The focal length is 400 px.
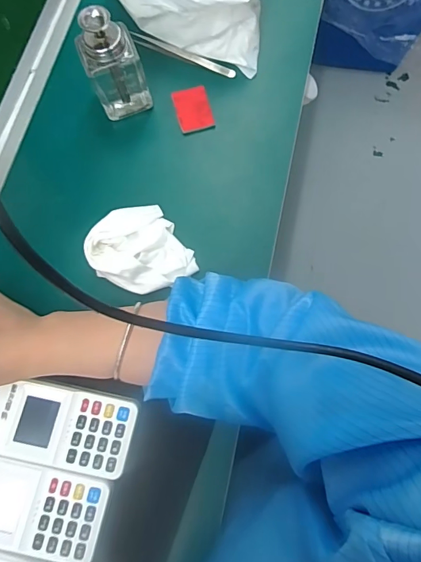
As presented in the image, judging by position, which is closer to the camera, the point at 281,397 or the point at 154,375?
the point at 281,397

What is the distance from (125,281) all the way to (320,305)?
0.19 metres

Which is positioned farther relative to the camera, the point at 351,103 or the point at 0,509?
the point at 351,103

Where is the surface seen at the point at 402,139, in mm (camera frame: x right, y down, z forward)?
(635, -469, 1252)

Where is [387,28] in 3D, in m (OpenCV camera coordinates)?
(0.472, -0.673, 0.978)

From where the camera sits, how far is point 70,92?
17.84 inches

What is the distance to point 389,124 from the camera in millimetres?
1229

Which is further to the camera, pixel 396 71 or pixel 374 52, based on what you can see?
pixel 396 71

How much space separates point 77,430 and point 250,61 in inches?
16.44

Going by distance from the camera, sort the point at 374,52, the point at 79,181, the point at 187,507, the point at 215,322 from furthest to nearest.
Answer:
the point at 374,52
the point at 79,181
the point at 187,507
the point at 215,322

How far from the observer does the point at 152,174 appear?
433 millimetres

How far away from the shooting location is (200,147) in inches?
17.27

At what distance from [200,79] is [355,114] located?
3.240ft

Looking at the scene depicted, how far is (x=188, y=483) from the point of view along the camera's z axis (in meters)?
0.37

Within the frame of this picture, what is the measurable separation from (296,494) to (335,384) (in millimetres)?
83

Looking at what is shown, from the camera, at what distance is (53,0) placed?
0.48m

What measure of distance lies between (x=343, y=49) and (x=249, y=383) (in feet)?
4.27

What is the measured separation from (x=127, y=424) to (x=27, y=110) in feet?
1.17

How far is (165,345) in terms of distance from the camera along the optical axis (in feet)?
1.06

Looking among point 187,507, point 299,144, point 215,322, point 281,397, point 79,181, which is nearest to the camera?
point 281,397

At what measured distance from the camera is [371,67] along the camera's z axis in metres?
1.26

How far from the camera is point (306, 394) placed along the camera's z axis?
0.894 feet

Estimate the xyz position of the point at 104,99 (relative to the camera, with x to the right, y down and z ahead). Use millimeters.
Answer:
(-115, -199, 425)
